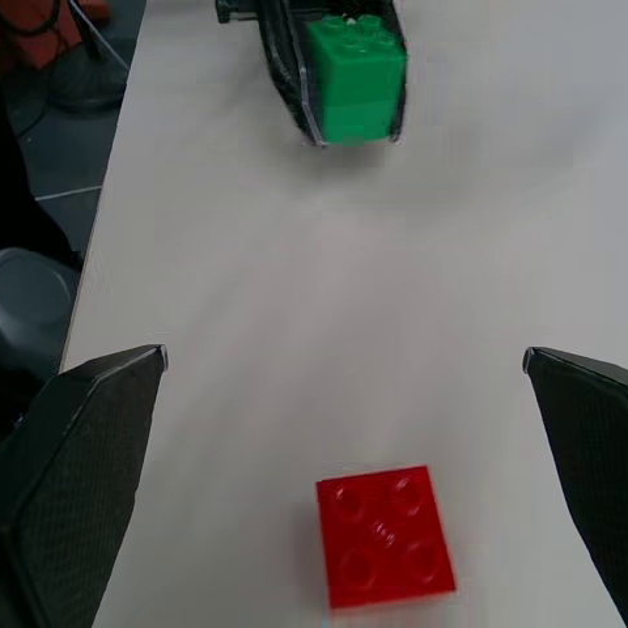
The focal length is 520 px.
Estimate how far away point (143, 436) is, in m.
0.090
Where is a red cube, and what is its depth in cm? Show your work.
Location: (386, 534)
Endpoints: (323, 546), (442, 529)
Span in pixels = sqrt((442 - 323)**2 + (546 - 529)**2) = 120 px
Physical span ~ 3.0 cm
Depth = focal length * physical span / span in pixels = 520 * 3.0 / 120 = 13.0 cm
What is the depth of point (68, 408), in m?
0.066
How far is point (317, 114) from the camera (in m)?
0.216
